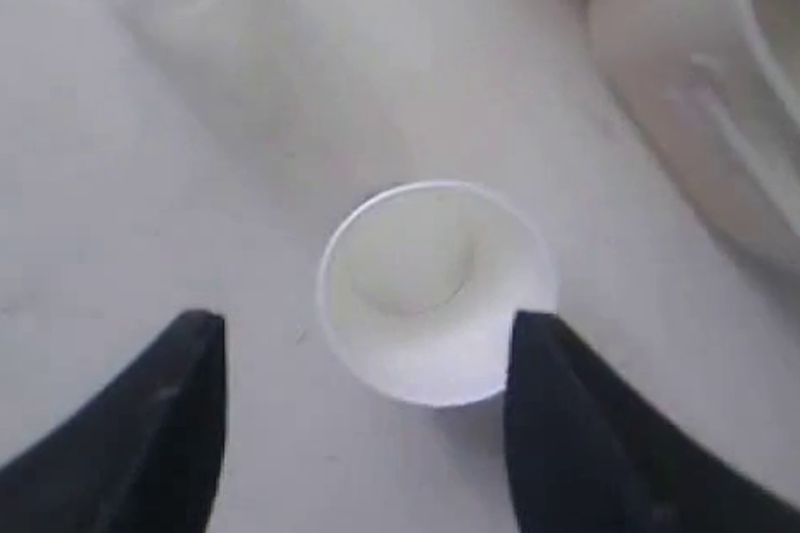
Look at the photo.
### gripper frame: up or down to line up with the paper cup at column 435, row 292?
It's down in the gripper's frame.

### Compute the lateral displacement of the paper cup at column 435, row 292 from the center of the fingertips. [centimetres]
My estimate is 2.7 centimeters right.

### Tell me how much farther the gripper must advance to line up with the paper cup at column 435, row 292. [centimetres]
Roughly 19.9 centimeters ahead of the tips.

